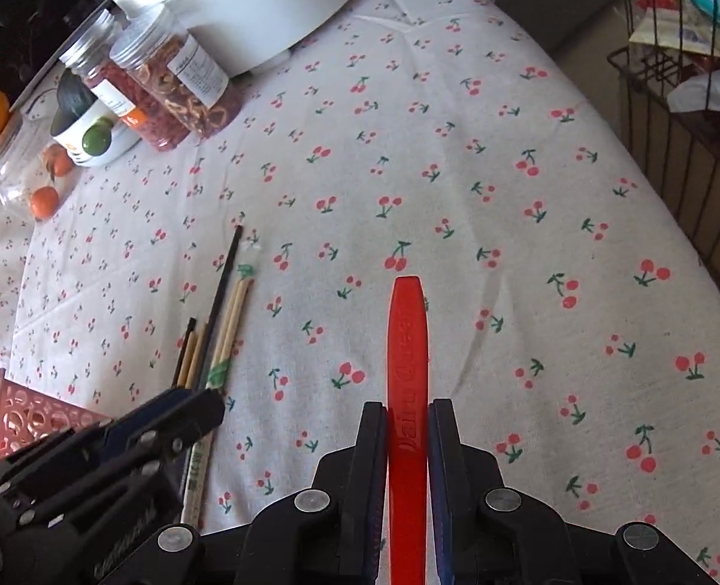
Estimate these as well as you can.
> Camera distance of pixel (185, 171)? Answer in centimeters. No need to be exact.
35 cm
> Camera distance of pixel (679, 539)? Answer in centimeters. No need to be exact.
12 cm
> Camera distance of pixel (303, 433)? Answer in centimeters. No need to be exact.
21 cm
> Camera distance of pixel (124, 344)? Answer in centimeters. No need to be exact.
30 cm
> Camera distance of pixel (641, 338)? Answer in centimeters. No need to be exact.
16 cm
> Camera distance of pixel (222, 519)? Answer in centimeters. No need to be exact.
21 cm
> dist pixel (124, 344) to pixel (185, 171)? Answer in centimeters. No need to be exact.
15 cm
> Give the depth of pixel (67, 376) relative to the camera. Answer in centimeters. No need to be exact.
33 cm
